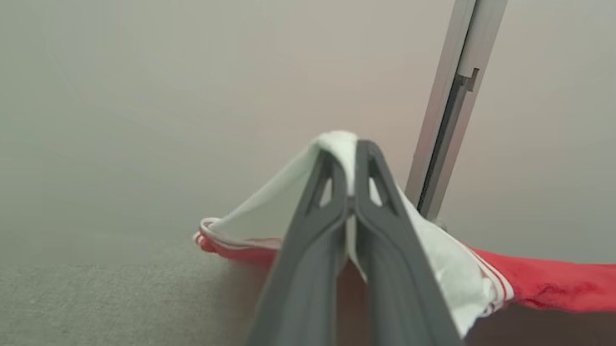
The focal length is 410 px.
the pale metal post near x=474, y=29 z-depth (metres): 0.535
the spot at pixel x=406, y=39 to the pale metal post near x=474, y=29 straight line (metres): 0.103
front-most of the spot at pixel x=17, y=12, the spot at pixel x=141, y=251: spot at pixel x=141, y=251
